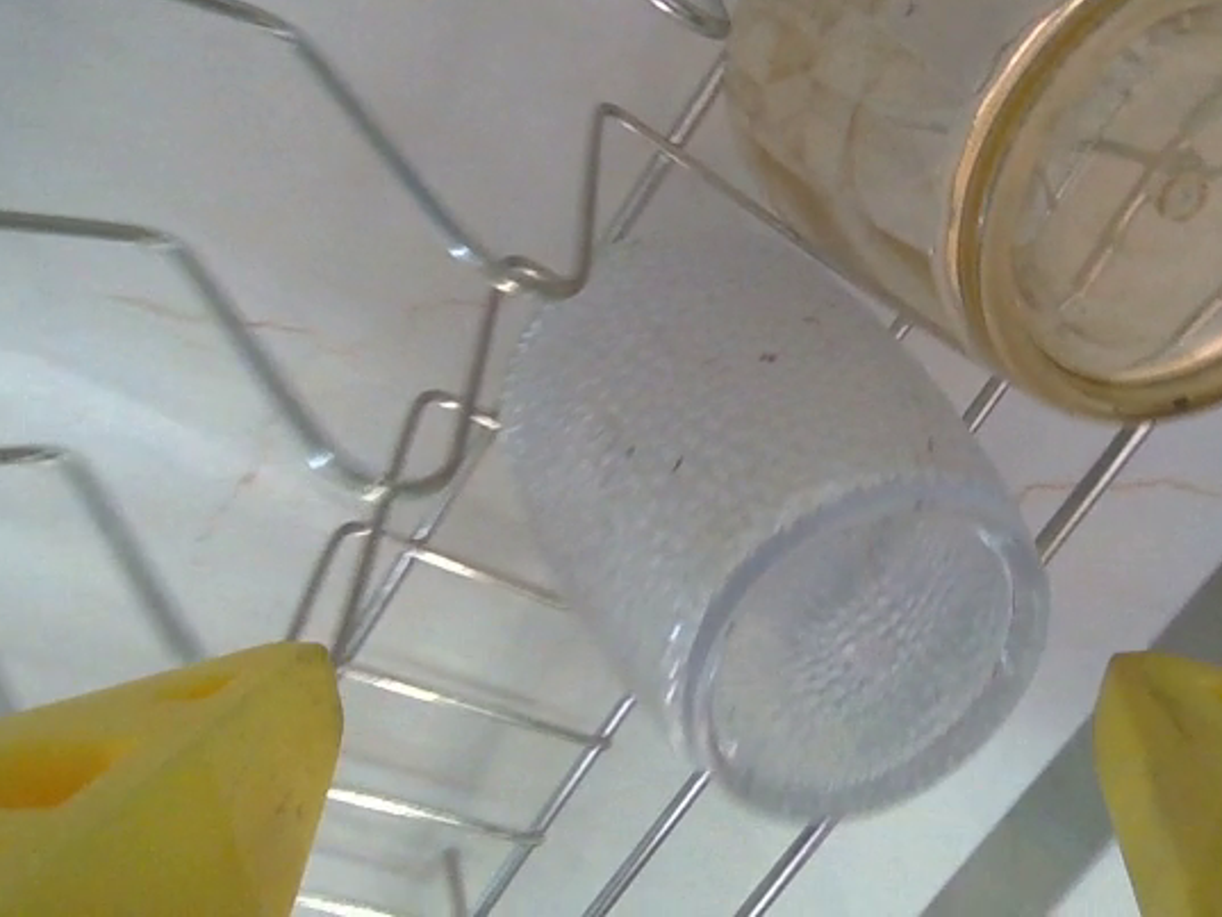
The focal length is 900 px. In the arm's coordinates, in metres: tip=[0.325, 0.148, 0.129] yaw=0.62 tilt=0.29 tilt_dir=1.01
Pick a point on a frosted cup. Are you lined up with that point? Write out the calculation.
Frosted cup: pixel (758, 554)
Spot straight below the gripper: (696, 636)
Offset right in the image ≈ 0.007 m
Offset up in the image ≈ 0.010 m
Image right, in the arm's axes = (cos(yaw), sin(yaw)) = (cos(0.62), sin(0.62)) = (0.814, 0.581)
Image up, in the arm's axes = (-sin(yaw), cos(yaw)) = (-0.581, 0.814)
Move = offset right × image right + offset up × image up = 0.007 × (0.814, 0.581) + 0.010 × (-0.581, 0.814) = (0.000, 0.012) m
Goal = tip + move = (0.325, 0.148) + (0.000, 0.012) = (0.325, 0.160) m
Length of the move = √(0.000² + 0.012²) = 0.012 m
Lined up (within 0.02 m)? 0.012 < 0.02, so yes
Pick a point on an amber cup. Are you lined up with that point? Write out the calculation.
Amber cup: pixel (1075, 121)
Spot straight below the gripper: (696, 636)
Offset right in the image ≈ 0.039 m
Offset up in the image ≈ 0.057 m
Image right, in the arm's axes = (cos(yaw), sin(yaw)) = (cos(0.62), sin(0.62)) = (0.814, 0.581)
Image up, in the arm's axes = (-sin(yaw), cos(yaw)) = (-0.581, 0.814)
Move = offset right × image right + offset up × image up = 0.039 × (0.814, 0.581) + 0.057 × (-0.581, 0.814) = (-0.001, 0.069) m
Goal = tip + move = (0.325, 0.148) + (-0.001, 0.069) = (0.324, 0.217) m
Length of the move = √((-0.001)² + 0.069²) = 0.069 m
Lined up (within 0.02 m)? 0.069 ≥ 0.02, so no
